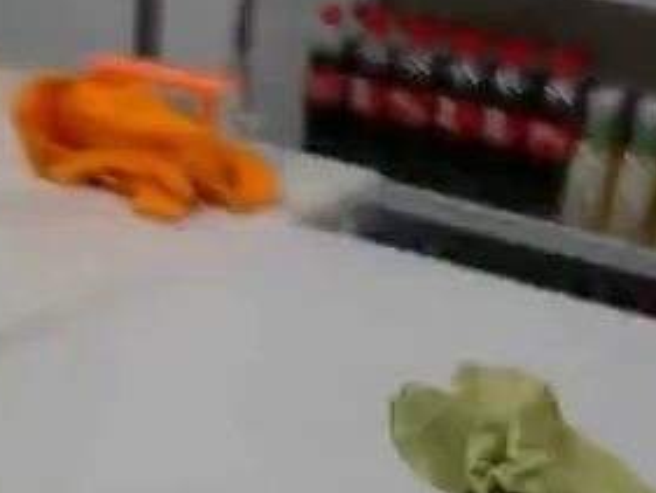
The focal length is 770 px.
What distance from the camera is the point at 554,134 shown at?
1.085 meters

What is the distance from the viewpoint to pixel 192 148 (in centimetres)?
74.2

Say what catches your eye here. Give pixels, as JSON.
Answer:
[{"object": "fabric", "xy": [510, 452]}]

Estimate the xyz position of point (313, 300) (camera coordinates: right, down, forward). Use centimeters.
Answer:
(-0.8, 3.7, 52.9)

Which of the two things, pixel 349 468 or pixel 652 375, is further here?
pixel 652 375

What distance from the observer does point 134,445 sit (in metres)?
0.343

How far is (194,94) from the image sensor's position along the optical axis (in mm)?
823

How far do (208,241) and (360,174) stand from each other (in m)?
0.352

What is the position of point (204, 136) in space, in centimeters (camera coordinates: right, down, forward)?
(-10.9, -9.9, 74.8)

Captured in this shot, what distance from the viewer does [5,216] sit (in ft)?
1.987

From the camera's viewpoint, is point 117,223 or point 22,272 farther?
point 117,223

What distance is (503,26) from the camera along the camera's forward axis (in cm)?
135.6

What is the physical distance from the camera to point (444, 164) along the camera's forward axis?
1167mm

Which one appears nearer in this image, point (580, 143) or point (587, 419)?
point (587, 419)

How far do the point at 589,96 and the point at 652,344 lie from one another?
626 millimetres

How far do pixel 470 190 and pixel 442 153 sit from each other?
70mm

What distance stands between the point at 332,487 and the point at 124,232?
33.3 centimetres

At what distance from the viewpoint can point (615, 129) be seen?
3.482ft
